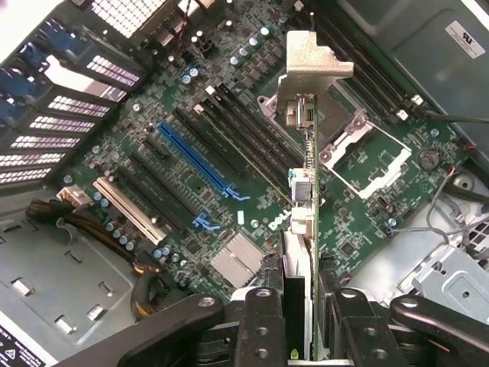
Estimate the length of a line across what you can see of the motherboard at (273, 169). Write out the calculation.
Physical size ≈ 29.4 cm
Edges: (155, 51), (363, 259)
Apparent size = √((363 - 155)² + (259 - 51)²) = 294 px
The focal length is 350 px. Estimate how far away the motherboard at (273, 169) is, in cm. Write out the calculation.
Distance = focal length × physical size / apparent size = 350 × 29.4 / 294 = 35.0 cm
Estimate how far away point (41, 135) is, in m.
0.271
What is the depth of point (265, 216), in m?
0.351
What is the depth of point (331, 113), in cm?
34.4
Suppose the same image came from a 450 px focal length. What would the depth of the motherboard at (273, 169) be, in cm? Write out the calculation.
Distance = focal length × physical size / apparent size = 450 × 29.4 / 294 = 45.0 cm
